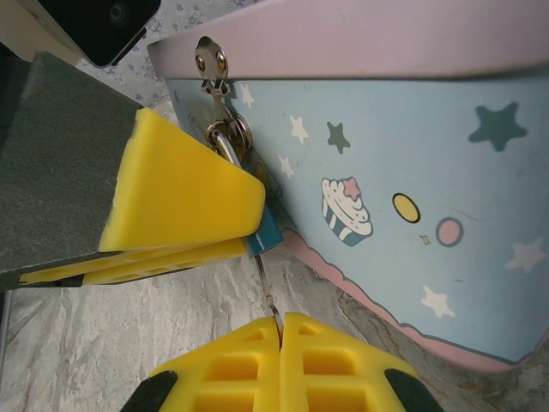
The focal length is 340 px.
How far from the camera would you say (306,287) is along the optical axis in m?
0.185

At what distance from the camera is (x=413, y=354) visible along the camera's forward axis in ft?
0.446

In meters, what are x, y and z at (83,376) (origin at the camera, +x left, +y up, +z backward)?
(0.140, -0.124, -0.241)

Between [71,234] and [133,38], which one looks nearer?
[71,234]

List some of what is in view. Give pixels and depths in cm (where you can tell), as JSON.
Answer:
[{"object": "key", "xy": [266, 287]}, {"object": "padlock", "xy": [268, 230], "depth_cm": 11.0}]

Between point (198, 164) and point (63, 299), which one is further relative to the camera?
point (63, 299)

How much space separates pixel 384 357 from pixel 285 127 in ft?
0.201

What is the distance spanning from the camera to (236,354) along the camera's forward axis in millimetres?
71

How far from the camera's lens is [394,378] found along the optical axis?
60 mm

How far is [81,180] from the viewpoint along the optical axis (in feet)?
0.225

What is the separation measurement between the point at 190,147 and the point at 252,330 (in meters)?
0.047

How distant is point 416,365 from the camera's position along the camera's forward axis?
13.4 cm

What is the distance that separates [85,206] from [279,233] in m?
0.060

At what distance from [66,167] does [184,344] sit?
0.169 meters

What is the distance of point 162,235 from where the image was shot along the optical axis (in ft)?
0.253

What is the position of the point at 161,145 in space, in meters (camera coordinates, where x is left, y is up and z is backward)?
(0.026, 0.013, -0.075)

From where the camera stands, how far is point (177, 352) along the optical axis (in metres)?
0.207

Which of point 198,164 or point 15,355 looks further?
point 15,355
